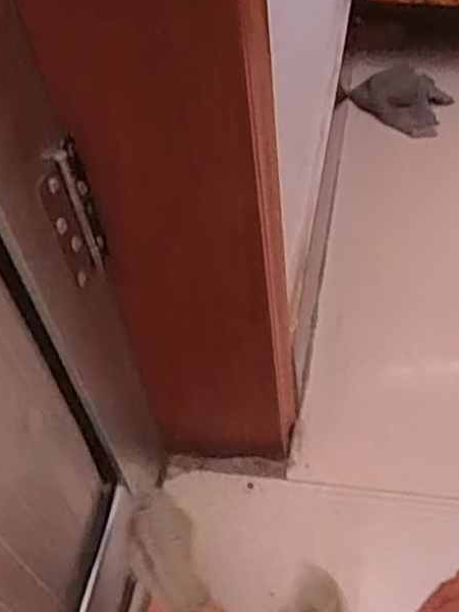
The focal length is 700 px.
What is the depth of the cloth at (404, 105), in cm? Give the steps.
Edge pixels: (353, 87), (436, 135)
Real span: about 14.3 cm
Apparent span = sqrt((436 - 353)^2 + (135 - 87)^2) = 96 px
Depth = focal length * real span / apparent span = 700 * 14.3 / 96 = 104.3 cm
